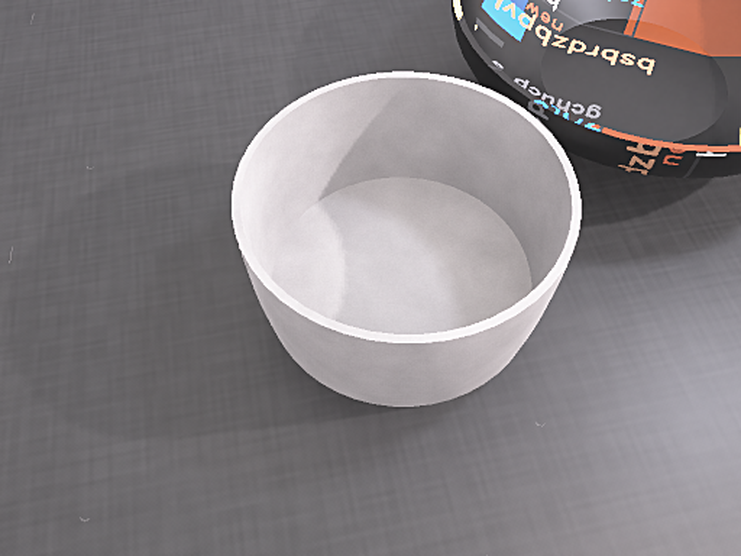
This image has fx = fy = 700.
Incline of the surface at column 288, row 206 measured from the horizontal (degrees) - 84 degrees
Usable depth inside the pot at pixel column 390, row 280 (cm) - 7.2 cm
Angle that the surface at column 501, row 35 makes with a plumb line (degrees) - 61 degrees
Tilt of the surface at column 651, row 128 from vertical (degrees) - 90 degrees
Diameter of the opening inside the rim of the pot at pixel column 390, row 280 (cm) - 15.0 cm
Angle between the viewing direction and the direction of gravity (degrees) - 33 degrees
